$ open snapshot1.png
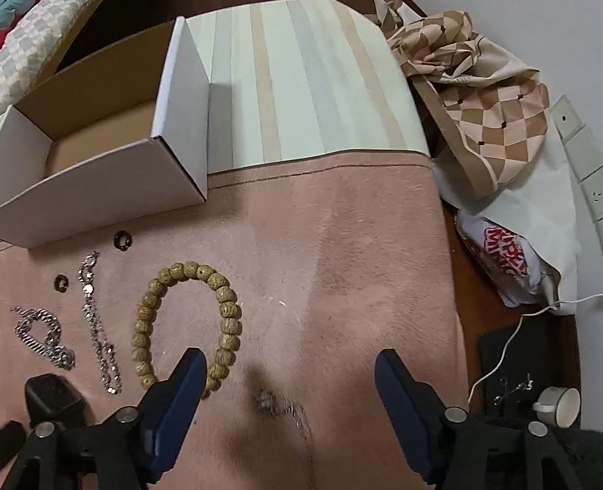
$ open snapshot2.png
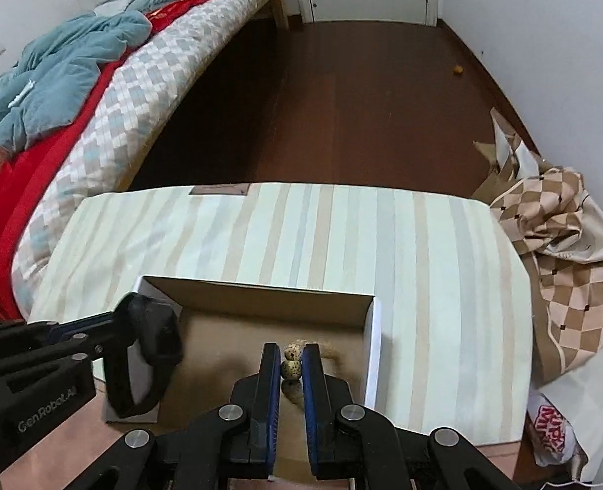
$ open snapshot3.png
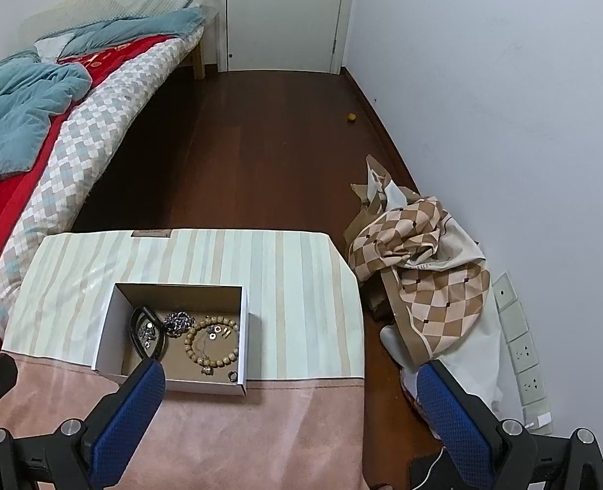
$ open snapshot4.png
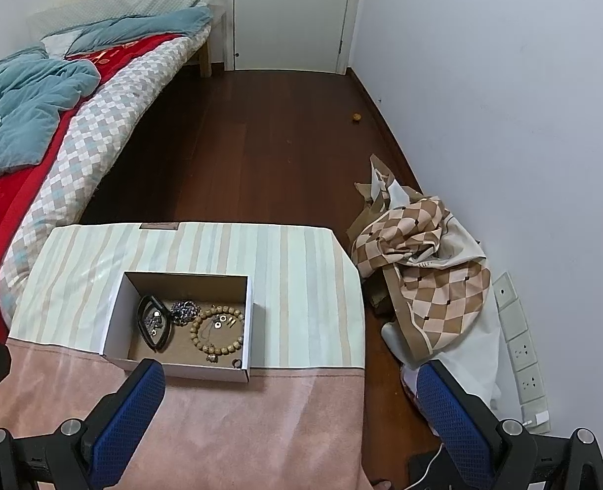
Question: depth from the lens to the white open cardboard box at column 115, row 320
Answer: 12.8 inches

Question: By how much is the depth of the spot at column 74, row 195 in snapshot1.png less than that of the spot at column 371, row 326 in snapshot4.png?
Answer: 29.7 inches

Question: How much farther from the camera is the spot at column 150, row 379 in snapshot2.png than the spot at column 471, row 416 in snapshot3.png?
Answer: 3.7 inches

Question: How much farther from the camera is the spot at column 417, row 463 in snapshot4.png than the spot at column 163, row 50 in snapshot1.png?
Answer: 17.7 inches

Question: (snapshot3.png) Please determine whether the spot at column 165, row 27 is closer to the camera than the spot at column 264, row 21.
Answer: yes

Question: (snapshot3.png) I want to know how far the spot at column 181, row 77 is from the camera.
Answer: 76.3 inches

